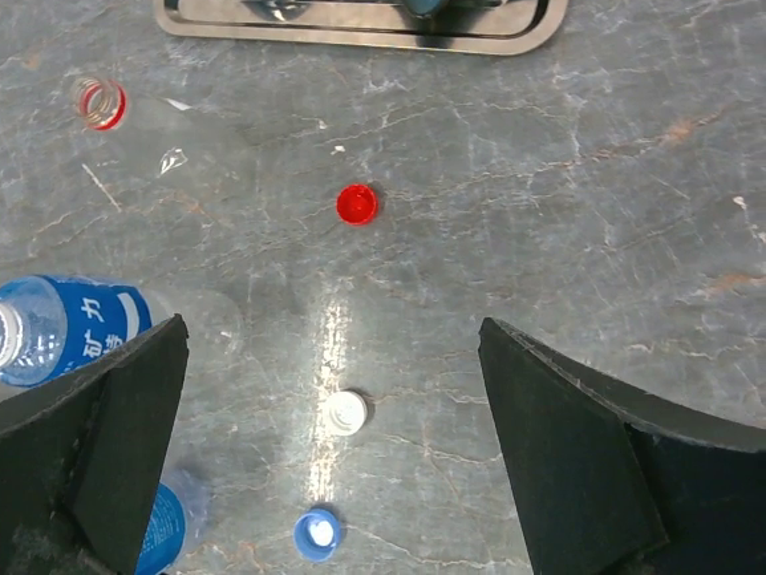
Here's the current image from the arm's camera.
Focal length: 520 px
Operator: Would the blue cap @ 316,529 need a longer hook than the blue-labelled bottle @ 44,326 to pull it in to the camera?
Robot: yes
Operator: Would the blue-labelled bottle @ 44,326 survive a crop that discards the left half of the image?
Robot: no
Operator: Looking from the camera, should the label 'the blue-labelled bottle @ 44,326 is on the right of the blue cap @ 316,529' be rejected?
Robot: yes
Operator: If you read the image row by row starting at the top edge, which of the red cap @ 357,203 or the white cap @ 345,408 comes up first?
Robot: the red cap
